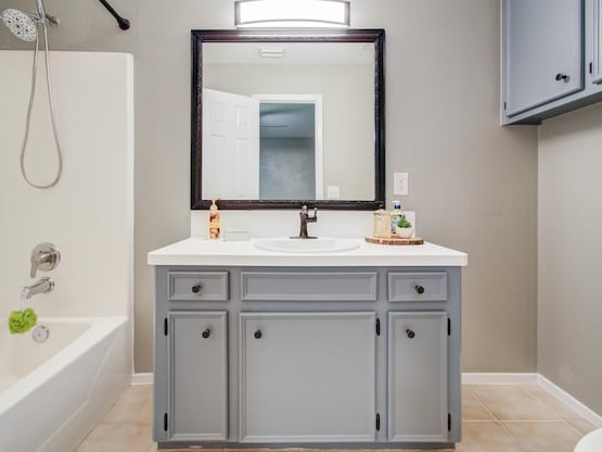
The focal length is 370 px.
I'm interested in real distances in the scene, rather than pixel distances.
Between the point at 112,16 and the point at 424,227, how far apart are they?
201 cm

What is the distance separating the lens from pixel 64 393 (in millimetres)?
1353

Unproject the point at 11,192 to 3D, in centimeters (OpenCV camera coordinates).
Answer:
(-146, -17, 187)

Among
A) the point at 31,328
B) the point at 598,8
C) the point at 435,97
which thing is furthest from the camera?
the point at 435,97

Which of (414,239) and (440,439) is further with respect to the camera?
(414,239)

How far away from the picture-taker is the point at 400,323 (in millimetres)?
1418

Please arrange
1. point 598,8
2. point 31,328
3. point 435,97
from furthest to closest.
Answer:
point 435,97, point 31,328, point 598,8

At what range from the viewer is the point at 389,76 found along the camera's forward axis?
2.01m

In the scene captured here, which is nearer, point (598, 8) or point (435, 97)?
point (598, 8)

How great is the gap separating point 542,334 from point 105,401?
7.38 ft

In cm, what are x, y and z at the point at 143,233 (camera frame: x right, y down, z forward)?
(-84, 4, 200)

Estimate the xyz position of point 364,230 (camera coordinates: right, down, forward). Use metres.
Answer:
(0.34, 0.03, 2.03)

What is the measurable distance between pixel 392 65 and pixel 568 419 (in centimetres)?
192

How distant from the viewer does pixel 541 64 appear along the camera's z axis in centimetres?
169

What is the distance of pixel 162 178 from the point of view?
1.99m

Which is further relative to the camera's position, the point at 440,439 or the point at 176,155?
the point at 176,155

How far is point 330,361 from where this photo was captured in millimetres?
1420

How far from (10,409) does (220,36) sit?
1.81 m

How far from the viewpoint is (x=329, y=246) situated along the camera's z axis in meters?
1.80

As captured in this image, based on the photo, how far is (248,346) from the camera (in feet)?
4.62

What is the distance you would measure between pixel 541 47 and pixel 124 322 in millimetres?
2371

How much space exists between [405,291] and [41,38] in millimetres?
2204

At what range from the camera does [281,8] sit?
6.28ft
